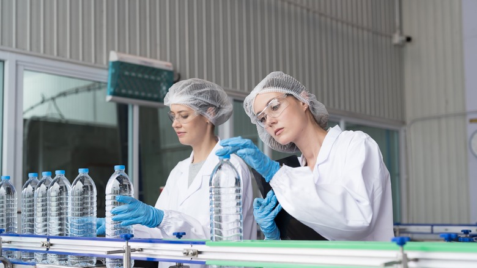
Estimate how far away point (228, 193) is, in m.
1.800
